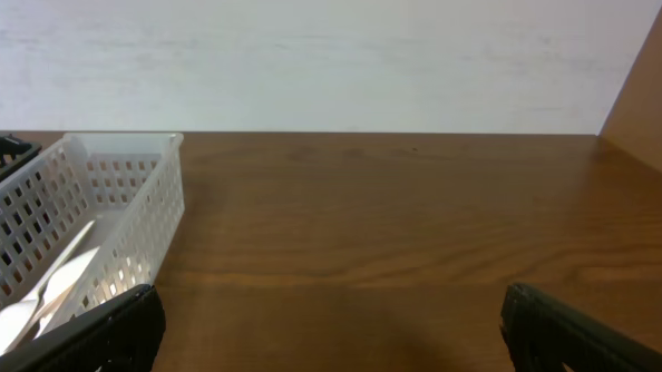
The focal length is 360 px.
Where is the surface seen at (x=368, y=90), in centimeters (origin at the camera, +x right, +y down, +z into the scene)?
(6.1, -15.7, 59.6)

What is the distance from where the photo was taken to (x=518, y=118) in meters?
0.64

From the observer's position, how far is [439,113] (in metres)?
0.63

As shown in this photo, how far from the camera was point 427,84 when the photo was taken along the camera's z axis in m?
0.60

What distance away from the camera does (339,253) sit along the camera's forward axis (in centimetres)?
36.8

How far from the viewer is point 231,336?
28.0 centimetres

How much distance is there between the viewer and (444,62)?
58.0 centimetres

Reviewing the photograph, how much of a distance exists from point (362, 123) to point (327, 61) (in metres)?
0.12

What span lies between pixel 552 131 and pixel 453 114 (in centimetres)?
19.6

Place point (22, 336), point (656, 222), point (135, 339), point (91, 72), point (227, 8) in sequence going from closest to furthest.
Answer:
point (135, 339)
point (22, 336)
point (656, 222)
point (227, 8)
point (91, 72)

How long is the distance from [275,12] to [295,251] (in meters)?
0.36

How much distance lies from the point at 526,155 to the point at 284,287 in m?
0.46

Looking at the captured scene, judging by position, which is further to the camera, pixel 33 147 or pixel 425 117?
pixel 425 117

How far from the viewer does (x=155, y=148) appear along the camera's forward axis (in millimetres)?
374

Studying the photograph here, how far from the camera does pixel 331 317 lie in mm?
300

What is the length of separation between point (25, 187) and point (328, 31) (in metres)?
0.42

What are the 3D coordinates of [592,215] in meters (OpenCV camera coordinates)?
(0.322, 0.036, 0.446)

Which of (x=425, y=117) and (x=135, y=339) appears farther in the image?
(x=425, y=117)

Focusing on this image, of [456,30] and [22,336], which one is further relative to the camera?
[456,30]

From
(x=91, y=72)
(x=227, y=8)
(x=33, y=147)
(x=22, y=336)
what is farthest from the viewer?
(x=91, y=72)

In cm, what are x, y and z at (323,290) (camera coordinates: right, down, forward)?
(-0.7, 9.3, 32.5)

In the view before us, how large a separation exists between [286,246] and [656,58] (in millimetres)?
638

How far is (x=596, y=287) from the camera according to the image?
34.3 centimetres
